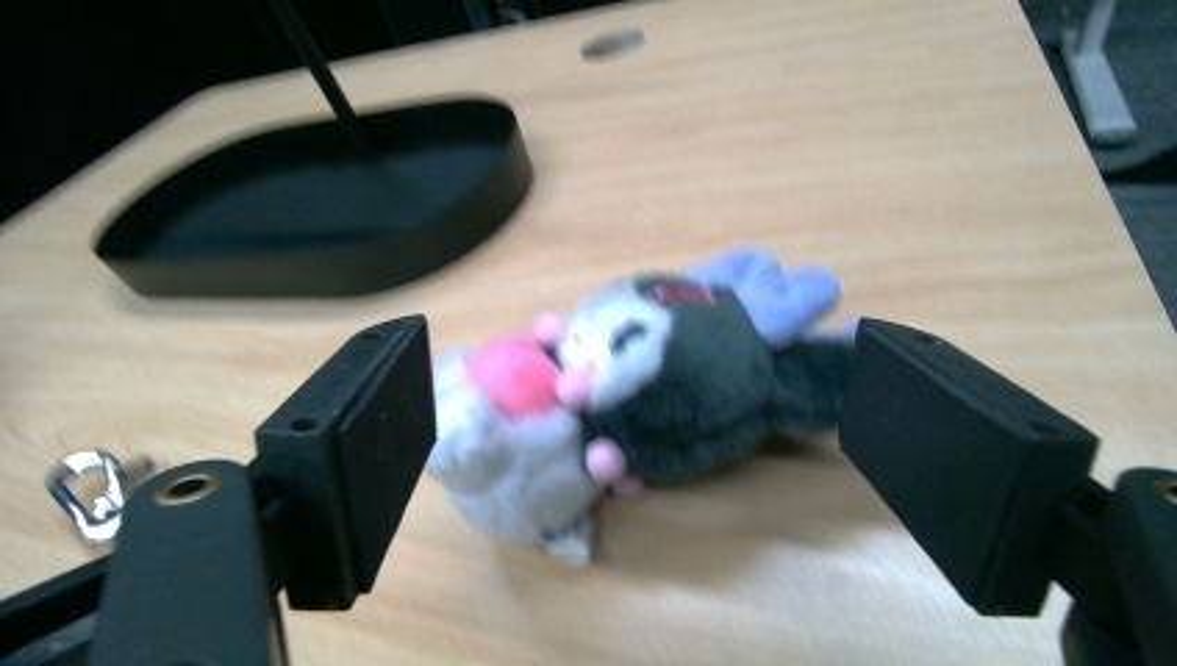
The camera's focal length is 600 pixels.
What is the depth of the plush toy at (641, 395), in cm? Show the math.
Actual size ≈ 5.2 cm
Opposite edges: (599, 296), (676, 477)
Size in pixels = √((676 - 599)² + (477 - 296)²) = 197 px
Depth = focal length · actual size / size in pixels = 600 · 5.2 / 197 = 15.8 cm
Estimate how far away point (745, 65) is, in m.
0.365
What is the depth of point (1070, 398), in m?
0.164
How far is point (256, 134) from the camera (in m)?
0.448
